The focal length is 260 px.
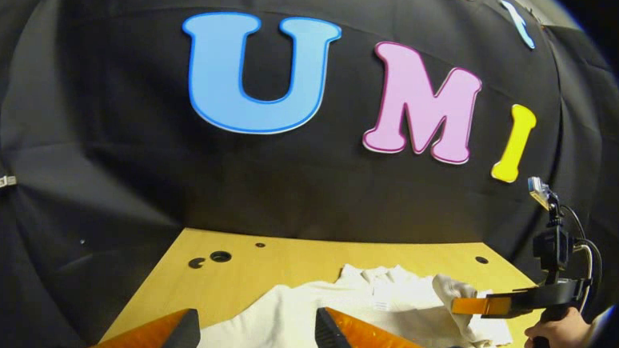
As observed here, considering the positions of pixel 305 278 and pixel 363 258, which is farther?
pixel 363 258

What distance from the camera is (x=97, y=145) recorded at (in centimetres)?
48.3

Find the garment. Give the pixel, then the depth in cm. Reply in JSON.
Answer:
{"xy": [267, 334], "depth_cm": 32.7}

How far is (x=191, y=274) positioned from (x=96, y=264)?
1.025 ft

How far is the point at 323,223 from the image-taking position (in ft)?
2.23

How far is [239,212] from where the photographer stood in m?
0.64

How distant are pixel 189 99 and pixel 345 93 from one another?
34.4 centimetres

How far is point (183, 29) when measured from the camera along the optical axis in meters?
0.43

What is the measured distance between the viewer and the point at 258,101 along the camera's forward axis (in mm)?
521

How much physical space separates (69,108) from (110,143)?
173mm

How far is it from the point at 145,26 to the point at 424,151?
76.5 cm

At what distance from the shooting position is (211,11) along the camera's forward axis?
42.7 cm

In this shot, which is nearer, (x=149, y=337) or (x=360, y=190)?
(x=149, y=337)

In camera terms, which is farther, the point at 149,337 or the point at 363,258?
the point at 363,258

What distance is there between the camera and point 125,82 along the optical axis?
44.6 centimetres

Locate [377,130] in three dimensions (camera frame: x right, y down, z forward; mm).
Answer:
(167, -118, 596)

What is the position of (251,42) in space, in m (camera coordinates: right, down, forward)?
(-0.107, -0.324, 0.475)

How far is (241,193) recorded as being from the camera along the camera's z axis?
2.012 ft
